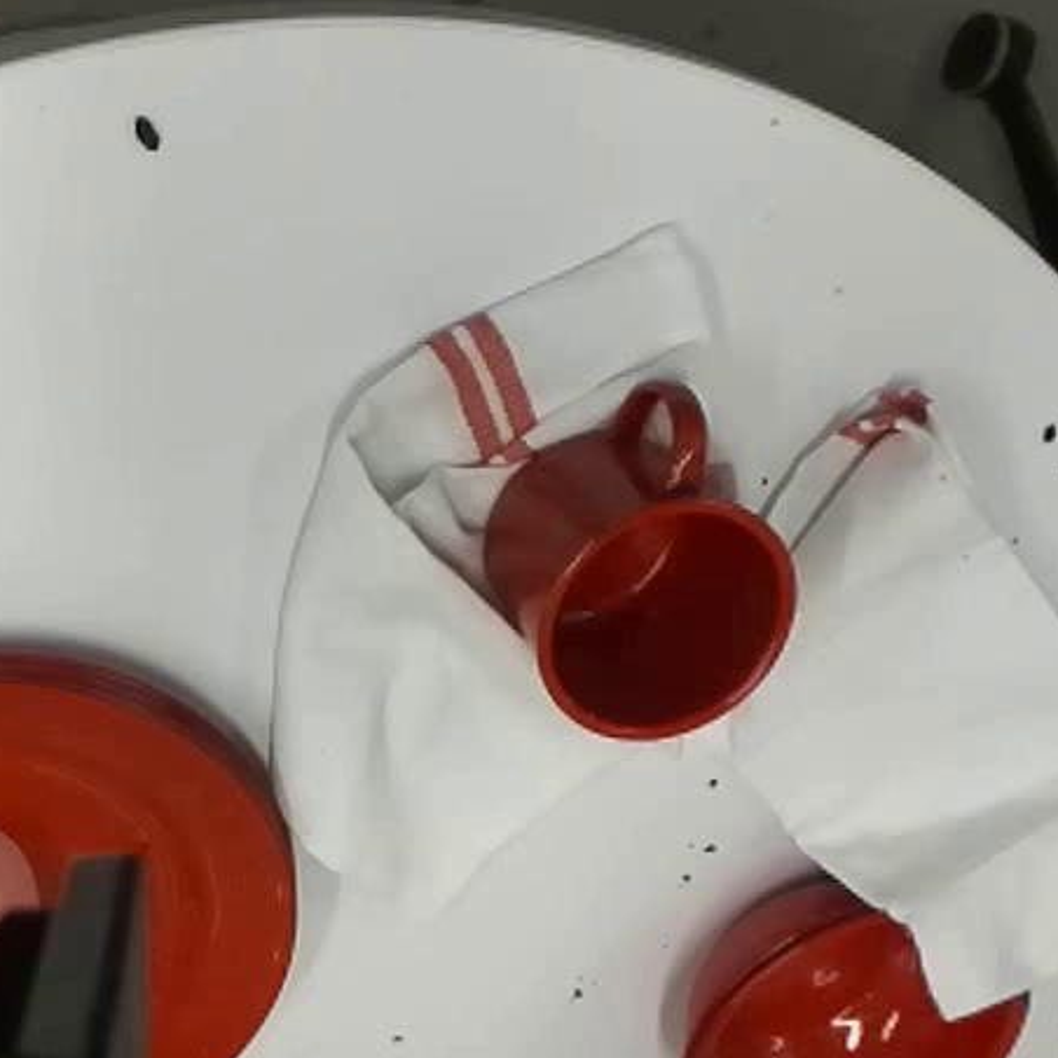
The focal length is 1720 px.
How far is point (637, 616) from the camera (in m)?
0.676
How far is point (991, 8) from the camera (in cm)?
134.6
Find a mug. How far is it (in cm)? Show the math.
Position in the image: (642, 574)
Endpoints: (561, 442), (722, 711)
Size in the image = √((722 − 561)² + (711 − 442)²) = 313 px
Physical size ≈ 11.5 cm
Distance from the camera = focal length × physical size ÷ size in the image = 1720 × 11.5 ÷ 313 = 63.2 cm
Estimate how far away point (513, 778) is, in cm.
70.9
